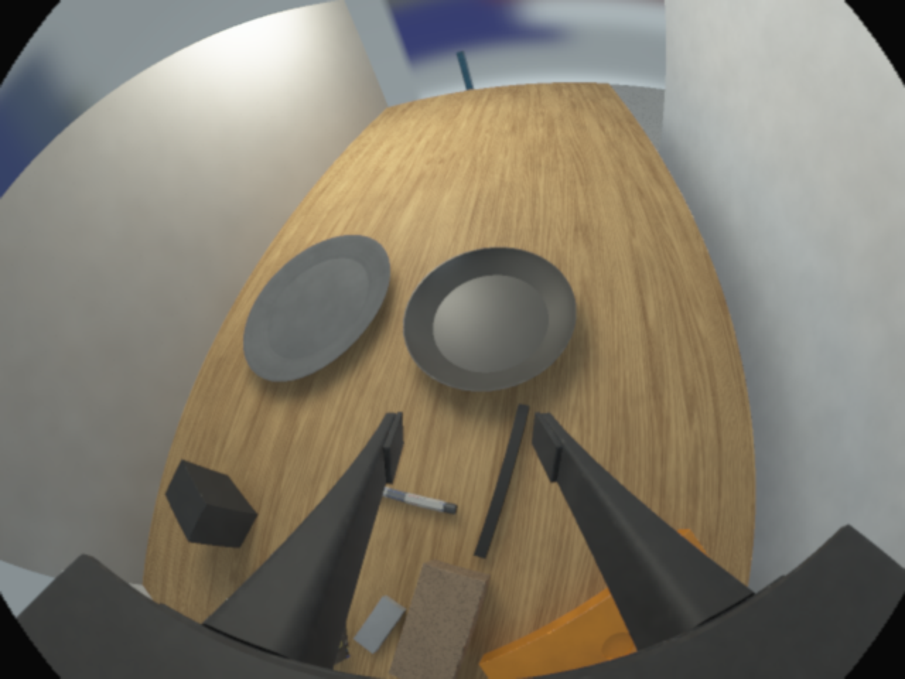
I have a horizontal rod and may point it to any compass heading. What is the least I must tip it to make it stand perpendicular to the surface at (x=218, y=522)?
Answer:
roughly 0°
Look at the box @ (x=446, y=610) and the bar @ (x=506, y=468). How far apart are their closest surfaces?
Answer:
roughly 1.5 centimetres
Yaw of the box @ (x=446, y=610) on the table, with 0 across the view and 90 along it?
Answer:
roughly 75°
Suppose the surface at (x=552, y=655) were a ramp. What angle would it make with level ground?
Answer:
roughly 0°
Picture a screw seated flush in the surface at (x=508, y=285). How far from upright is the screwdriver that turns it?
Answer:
roughly 0°
